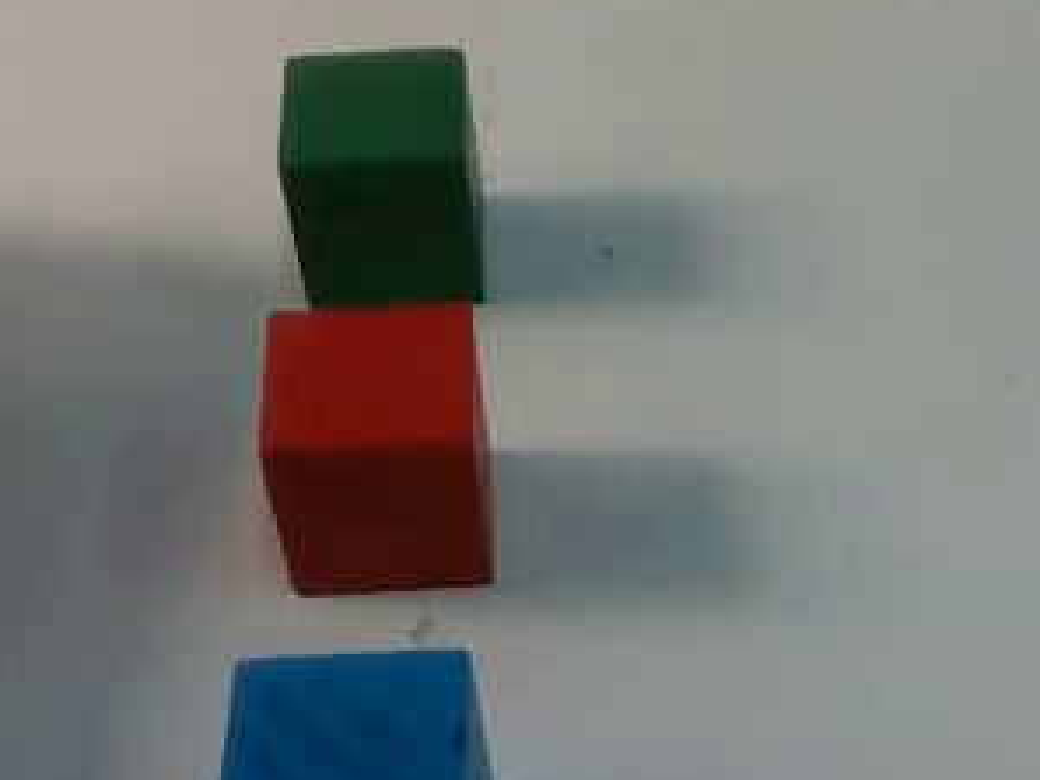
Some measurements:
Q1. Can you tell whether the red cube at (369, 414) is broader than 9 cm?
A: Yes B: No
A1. B: No

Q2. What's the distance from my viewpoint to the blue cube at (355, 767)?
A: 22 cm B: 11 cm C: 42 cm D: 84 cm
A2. C: 42 cm

